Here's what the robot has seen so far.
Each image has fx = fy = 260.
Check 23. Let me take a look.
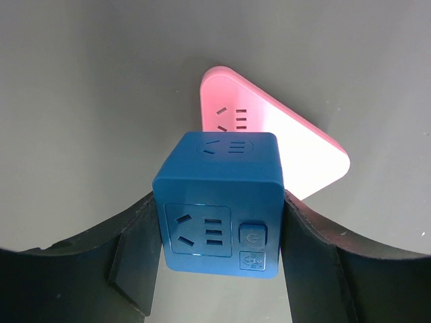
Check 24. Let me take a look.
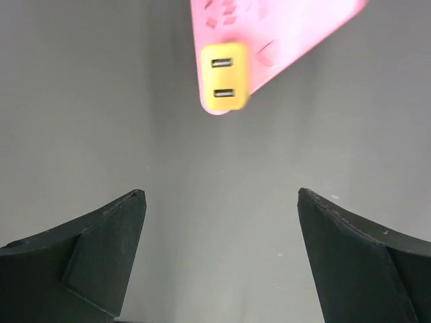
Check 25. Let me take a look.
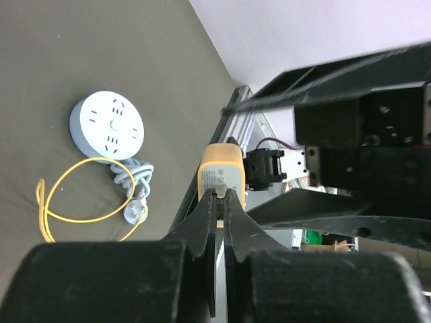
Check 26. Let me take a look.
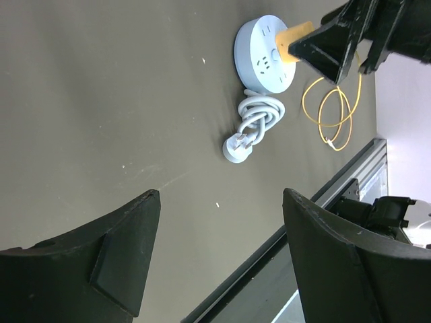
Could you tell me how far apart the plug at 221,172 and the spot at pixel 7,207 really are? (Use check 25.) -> 10.7 inches.
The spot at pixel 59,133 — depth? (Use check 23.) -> 8.1 inches.
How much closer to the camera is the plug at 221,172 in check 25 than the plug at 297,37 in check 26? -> 7.0 inches.
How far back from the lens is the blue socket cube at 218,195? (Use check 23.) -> 4.5 inches.
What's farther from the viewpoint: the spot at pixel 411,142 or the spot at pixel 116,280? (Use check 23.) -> The spot at pixel 411,142.
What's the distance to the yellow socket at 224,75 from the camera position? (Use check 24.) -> 6.7 inches.
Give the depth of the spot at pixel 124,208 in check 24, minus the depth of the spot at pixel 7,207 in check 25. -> -6.5 inches.
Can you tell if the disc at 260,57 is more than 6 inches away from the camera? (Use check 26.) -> Yep.
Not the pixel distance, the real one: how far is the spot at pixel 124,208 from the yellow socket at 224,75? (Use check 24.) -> 4.1 inches.
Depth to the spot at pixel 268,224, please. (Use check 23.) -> 4.6 inches.
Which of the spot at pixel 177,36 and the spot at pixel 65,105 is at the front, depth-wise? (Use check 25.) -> The spot at pixel 65,105.
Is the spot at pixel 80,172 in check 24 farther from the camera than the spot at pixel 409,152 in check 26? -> Nope.
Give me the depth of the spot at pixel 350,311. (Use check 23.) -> 2.6 inches.
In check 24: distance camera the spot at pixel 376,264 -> 2.9 inches.
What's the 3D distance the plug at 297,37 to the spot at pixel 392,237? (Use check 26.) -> 15.6 inches.
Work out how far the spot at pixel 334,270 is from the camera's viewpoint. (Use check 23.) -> 2.8 inches.
